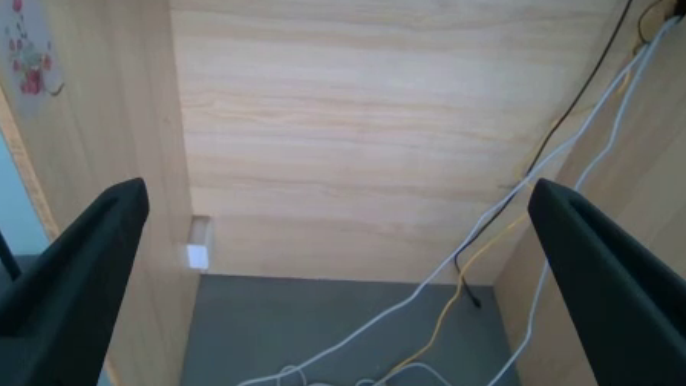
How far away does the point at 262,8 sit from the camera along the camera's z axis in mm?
802

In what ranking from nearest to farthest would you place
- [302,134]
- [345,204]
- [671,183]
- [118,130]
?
1. [118,130]
2. [671,183]
3. [302,134]
4. [345,204]

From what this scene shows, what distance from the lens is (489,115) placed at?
970 millimetres

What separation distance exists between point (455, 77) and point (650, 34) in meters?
0.29

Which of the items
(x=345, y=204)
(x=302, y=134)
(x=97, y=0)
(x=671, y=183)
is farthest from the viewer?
(x=345, y=204)

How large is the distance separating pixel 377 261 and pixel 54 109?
0.91m

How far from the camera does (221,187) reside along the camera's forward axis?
103.8 centimetres

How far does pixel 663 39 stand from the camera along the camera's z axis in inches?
32.95

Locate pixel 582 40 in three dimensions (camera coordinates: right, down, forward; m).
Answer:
(0.382, -0.242, 0.881)

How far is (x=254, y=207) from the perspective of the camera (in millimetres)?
1082

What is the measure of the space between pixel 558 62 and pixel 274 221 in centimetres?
61.1

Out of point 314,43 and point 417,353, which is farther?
point 417,353

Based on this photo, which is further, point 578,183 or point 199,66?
point 578,183

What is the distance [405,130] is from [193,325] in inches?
24.45

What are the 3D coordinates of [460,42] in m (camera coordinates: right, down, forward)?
(0.186, -0.240, 0.868)

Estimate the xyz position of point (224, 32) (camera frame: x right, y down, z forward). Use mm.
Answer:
(-188, -249, 820)

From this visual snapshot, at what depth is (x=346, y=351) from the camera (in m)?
1.14

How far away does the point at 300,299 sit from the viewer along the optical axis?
3.970 ft

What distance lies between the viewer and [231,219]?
110.3cm

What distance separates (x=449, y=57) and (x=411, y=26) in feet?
0.29

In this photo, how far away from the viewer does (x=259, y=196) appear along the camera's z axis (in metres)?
1.06

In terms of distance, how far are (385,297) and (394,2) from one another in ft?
2.27

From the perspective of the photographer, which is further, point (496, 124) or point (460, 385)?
point (460, 385)
